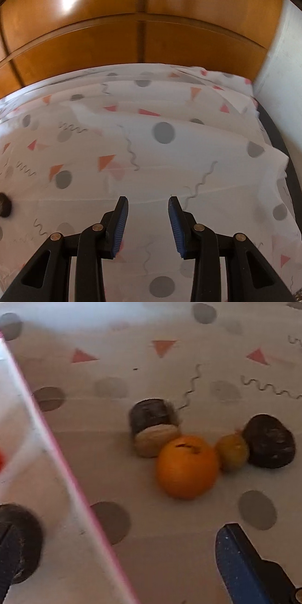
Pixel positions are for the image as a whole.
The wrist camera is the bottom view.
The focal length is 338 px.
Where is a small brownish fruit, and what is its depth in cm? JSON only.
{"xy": [233, 452], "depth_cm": 22.5}
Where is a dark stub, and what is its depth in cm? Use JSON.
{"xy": [153, 426], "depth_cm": 22.2}
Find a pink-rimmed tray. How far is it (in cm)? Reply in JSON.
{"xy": [64, 539], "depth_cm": 19.6}
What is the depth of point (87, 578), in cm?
18.1
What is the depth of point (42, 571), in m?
0.182
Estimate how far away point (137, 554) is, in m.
0.194
